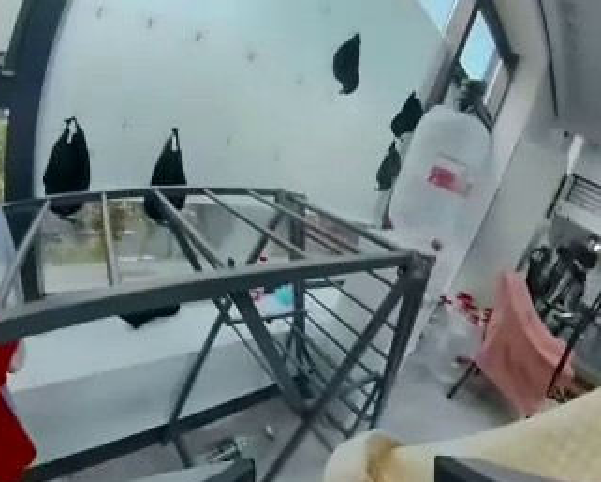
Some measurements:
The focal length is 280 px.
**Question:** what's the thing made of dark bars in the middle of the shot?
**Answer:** a metal rack or frame

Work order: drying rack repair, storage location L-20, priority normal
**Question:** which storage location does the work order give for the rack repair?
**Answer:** L-20

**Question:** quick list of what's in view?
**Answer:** A metal rack, a white panel with black items hanging on it, a big translucent container, draped cloth and some windows.

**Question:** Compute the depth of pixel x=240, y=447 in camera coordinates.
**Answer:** Around 87.2 cm

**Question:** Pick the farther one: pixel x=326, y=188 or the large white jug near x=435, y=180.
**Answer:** Pixel x=326, y=188

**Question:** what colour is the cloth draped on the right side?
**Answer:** pink

